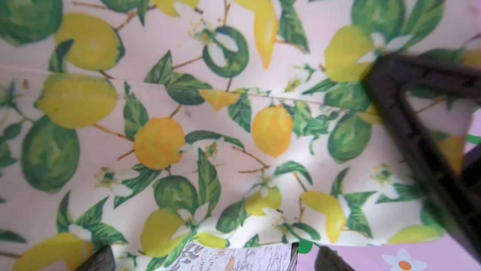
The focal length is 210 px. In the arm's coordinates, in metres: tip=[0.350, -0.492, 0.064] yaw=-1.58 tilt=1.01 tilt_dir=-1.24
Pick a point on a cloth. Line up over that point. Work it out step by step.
Cloth: at (184, 104)
Where the gripper would land: (179, 234)
Offset right in the image ~ 0.000 m
Offset up in the image ~ 0.062 m
Image right, in the arm's axes = (cos(yaw), sin(yaw)) = (cos(-1.58), sin(-1.58)) = (-0.009, -1.000)
Image up, in the arm's axes = (-sin(yaw), cos(yaw)) = (1.000, -0.009)
Move = offset right * image right + offset up * image up = 0.000 * (-0.009, -1.000) + 0.062 * (1.000, -0.009) = (0.062, -0.001) m
New position = tip + move = (0.350, -0.492) + (0.062, -0.001) = (0.412, -0.493) m
Length of the move = sqrt(0.062**2 + (-0.001)**2) = 0.062 m
Lined up already (within 0.02 m)? 0.062 >= 0.02, so no
